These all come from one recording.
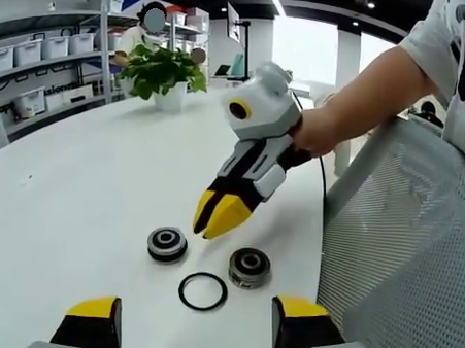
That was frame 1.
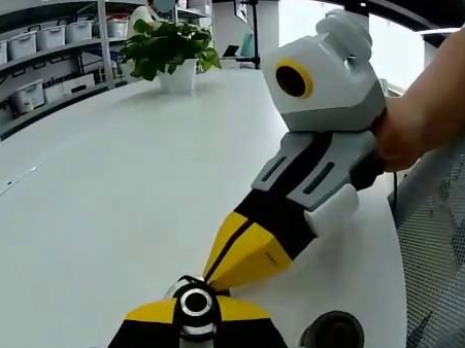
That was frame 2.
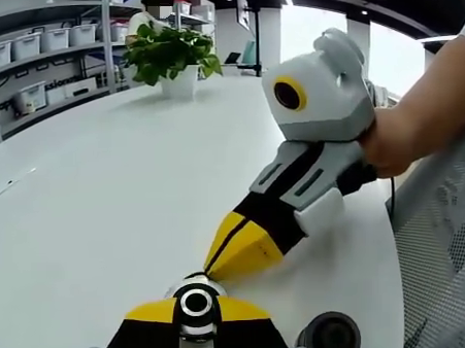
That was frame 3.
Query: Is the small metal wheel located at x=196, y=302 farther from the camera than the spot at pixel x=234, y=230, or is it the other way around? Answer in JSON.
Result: {"value": "spot at pixel x=234, y=230"}
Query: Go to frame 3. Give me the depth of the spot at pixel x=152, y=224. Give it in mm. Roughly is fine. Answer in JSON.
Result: {"value_mm": 195}
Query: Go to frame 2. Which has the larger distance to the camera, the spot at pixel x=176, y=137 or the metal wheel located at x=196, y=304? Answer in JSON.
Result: {"value": "spot at pixel x=176, y=137"}
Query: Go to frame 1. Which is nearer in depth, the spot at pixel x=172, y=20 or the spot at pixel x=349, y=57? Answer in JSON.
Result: {"value": "spot at pixel x=172, y=20"}
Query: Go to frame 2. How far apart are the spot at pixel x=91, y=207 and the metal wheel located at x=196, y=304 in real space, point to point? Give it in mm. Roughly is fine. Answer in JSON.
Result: {"value_mm": 174}
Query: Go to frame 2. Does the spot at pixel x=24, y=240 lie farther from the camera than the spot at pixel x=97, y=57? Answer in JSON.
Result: {"value": false}
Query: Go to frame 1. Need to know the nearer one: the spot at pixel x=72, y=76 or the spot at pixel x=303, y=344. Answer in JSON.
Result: {"value": "spot at pixel x=303, y=344"}
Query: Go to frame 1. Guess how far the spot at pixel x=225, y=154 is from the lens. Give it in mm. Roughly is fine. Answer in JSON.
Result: {"value_mm": 477}
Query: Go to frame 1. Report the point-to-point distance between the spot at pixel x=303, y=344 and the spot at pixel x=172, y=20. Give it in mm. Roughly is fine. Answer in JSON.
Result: {"value_mm": 4004}
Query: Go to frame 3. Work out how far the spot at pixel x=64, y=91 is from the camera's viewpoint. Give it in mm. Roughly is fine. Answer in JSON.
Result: {"value_mm": 1719}
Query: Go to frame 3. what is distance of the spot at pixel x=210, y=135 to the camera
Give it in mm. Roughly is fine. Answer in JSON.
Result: {"value_mm": 407}
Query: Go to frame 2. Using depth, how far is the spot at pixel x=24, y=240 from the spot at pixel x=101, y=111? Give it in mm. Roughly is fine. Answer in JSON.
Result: {"value_mm": 573}
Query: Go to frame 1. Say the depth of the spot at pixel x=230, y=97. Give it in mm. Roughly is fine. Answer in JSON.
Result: {"value_mm": 227}
